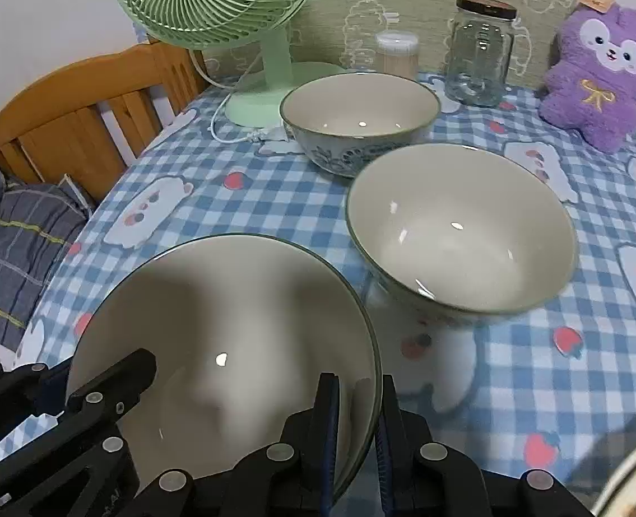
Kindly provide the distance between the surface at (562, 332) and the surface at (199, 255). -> Approx. 8.8 inches
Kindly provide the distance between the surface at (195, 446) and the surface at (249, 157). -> Approx. 10.8 inches
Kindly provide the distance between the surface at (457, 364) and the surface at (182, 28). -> Approx. 14.4 inches
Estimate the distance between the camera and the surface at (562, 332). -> Approx. 7.2 inches
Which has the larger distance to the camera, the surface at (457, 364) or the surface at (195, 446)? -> The surface at (457, 364)
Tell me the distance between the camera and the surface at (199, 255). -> Approx. 5.9 inches
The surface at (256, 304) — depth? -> Approx. 6.1 inches
